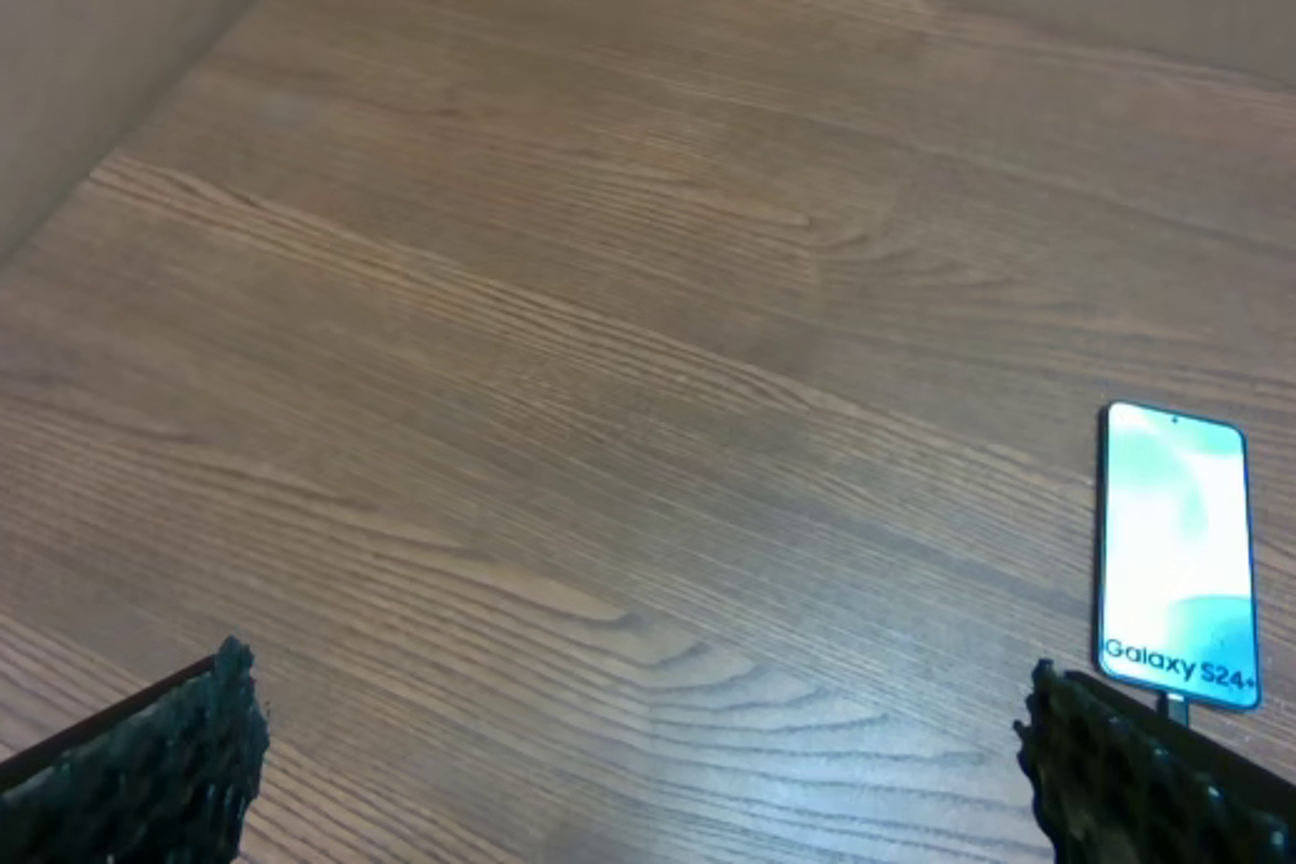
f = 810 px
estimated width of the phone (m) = 0.08
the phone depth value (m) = 0.40
